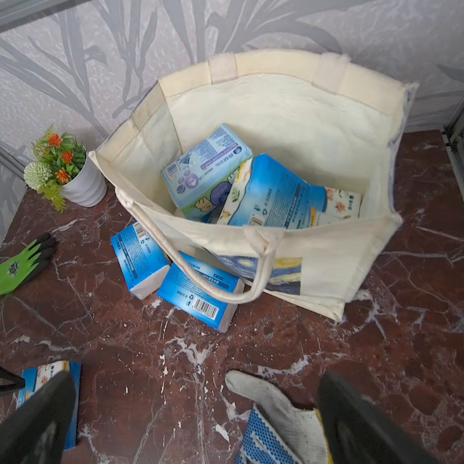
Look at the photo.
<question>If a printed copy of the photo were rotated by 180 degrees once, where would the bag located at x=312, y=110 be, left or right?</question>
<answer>left</answer>
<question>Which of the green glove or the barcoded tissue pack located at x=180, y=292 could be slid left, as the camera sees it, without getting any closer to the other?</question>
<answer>the green glove</answer>
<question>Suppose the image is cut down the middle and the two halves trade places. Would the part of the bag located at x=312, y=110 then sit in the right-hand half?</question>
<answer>no</answer>
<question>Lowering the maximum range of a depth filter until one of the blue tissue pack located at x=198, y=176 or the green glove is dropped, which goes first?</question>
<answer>the green glove</answer>
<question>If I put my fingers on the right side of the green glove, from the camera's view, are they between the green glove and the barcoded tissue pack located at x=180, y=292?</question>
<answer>yes</answer>
